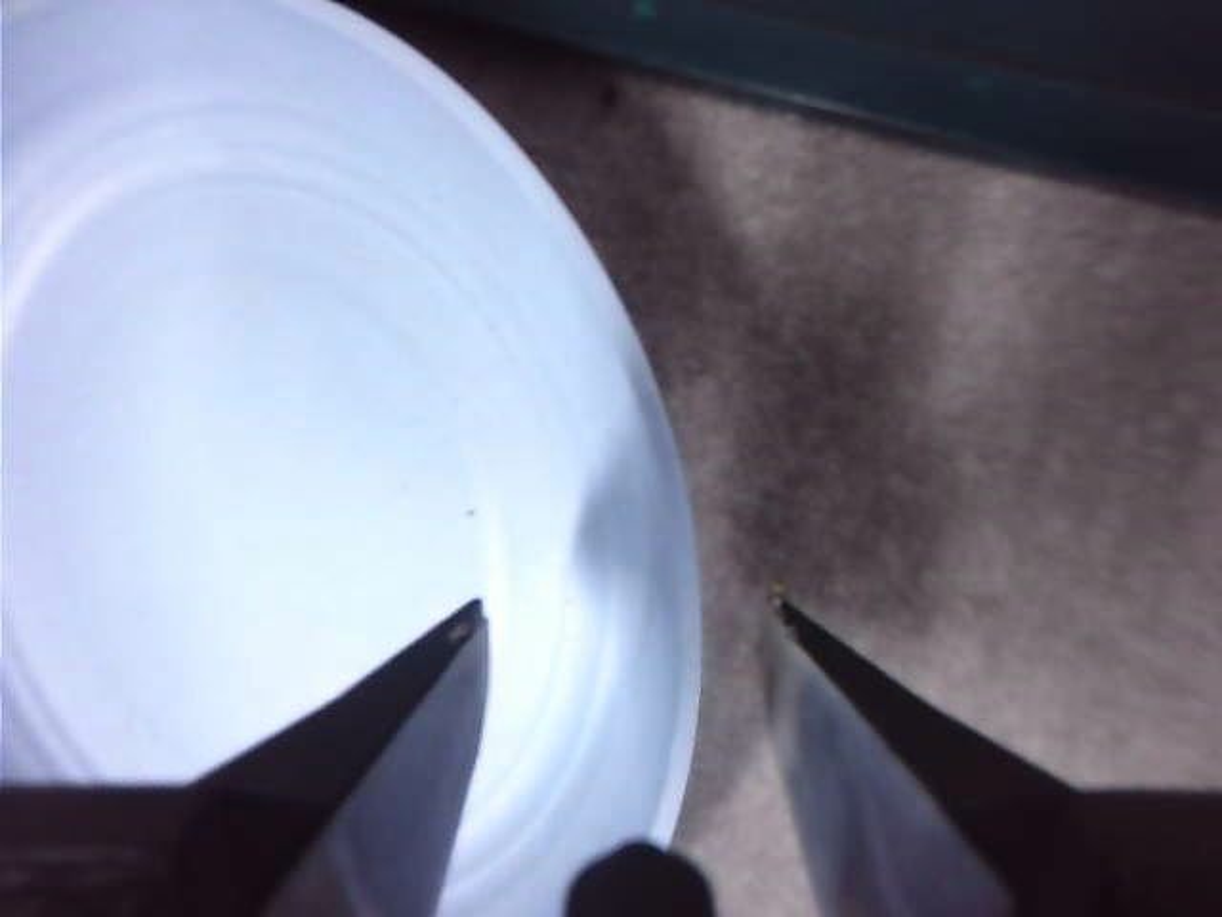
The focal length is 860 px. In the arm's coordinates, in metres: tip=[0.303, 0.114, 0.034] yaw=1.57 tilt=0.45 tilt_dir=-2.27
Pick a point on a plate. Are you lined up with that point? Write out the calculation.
Plate: at (333, 392)
Going straight down, the gripper lands at: (645, 651)
Error right in the image: about -0.063 m
Error up in the image: about 0.037 m
Image right, in the arm's axes = (cos(yaw), sin(yaw)) = (cos(1.57), sin(1.57)) = (0.001, 1.000)
Image up, in the arm's axes = (-sin(yaw), cos(yaw)) = (-1.000, 0.001)
Move = error right * image right + error up * image up = -0.063 * (0.001, 1.000) + 0.037 * (-1.000, 0.001) = (-0.037, -0.063) m
New position = tip + move = (0.303, 0.114) + (-0.037, -0.063) = (0.266, 0.051) m
Length of the move = sqrt((-0.037)^2 + (-0.063)^2) = 0.073 m
Lined up (within 0.02 m)? 0.073 >= 0.02, so no
